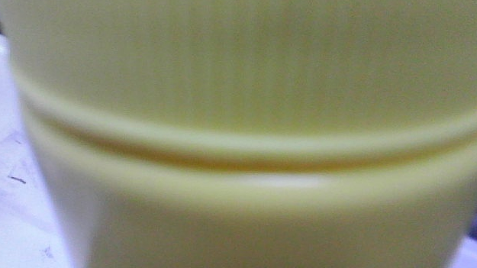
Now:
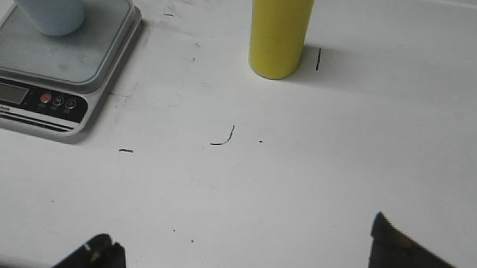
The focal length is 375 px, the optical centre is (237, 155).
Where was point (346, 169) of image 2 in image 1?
out of view
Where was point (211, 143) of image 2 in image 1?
out of view
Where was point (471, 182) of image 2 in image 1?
out of view
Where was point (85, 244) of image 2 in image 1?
on the gripper
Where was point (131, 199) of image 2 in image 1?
out of view
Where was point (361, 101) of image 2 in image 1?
out of view
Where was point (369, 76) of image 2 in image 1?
out of view
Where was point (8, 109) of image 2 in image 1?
out of view
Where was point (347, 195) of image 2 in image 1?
out of view
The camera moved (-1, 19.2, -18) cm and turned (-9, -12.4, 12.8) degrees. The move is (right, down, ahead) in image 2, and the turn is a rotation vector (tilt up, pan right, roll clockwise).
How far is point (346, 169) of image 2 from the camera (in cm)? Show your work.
In image 1: out of view, so can't triangulate
Depth ≈ 40.8 cm
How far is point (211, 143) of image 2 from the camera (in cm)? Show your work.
In image 1: out of view, so can't triangulate
Depth ≈ 42.0 cm
